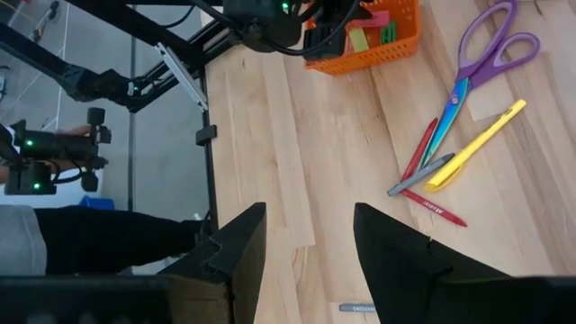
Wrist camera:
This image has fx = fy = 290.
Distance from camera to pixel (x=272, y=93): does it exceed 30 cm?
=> yep
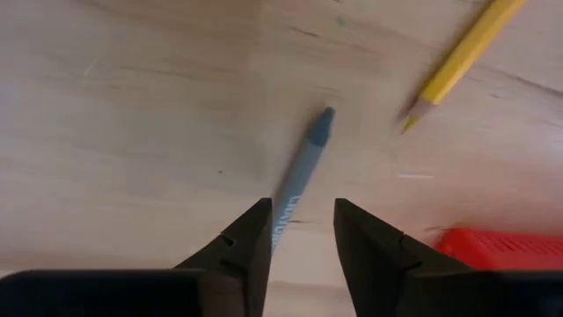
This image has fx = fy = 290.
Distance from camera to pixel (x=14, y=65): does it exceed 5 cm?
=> yep
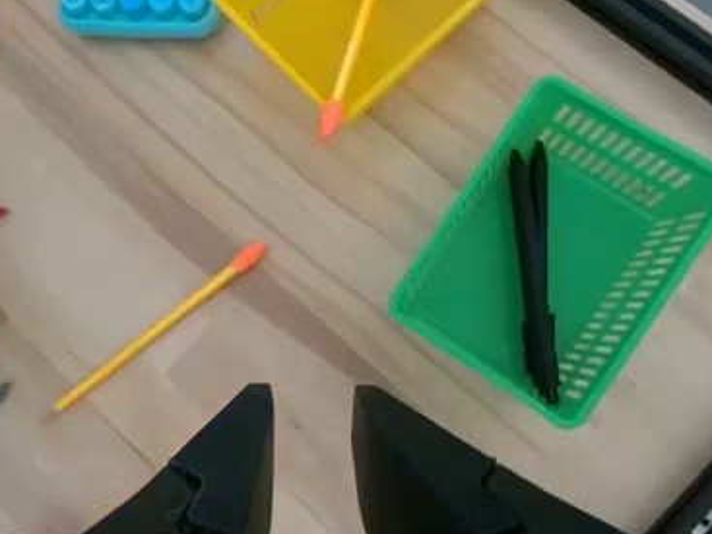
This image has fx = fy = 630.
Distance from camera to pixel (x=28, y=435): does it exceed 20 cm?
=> yep
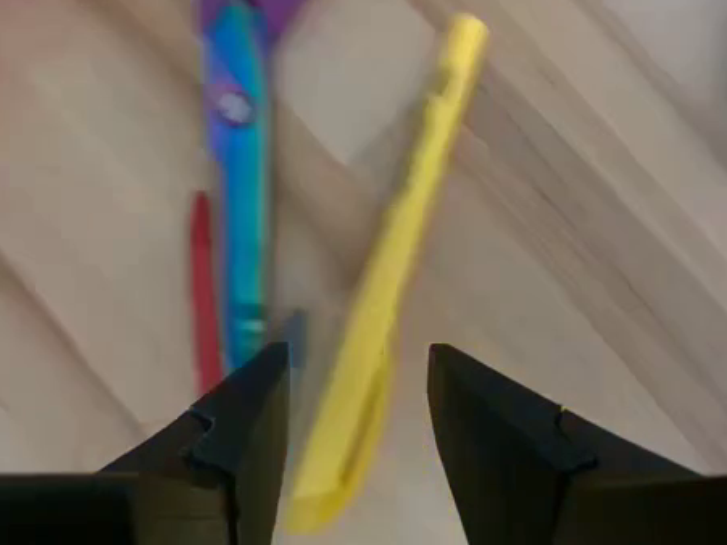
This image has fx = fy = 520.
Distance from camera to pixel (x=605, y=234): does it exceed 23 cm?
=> nope
